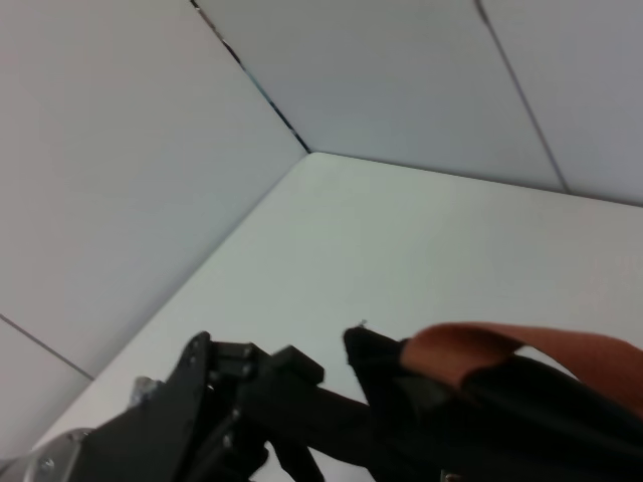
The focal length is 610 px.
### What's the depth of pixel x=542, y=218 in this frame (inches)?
19.7 in

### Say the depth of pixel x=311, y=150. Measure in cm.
82.4 cm

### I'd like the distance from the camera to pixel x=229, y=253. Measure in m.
0.759 m

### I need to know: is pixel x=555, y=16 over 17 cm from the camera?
Yes

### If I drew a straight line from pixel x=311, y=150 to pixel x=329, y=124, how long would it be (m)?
0.108 m

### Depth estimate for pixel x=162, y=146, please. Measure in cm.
73.0 cm

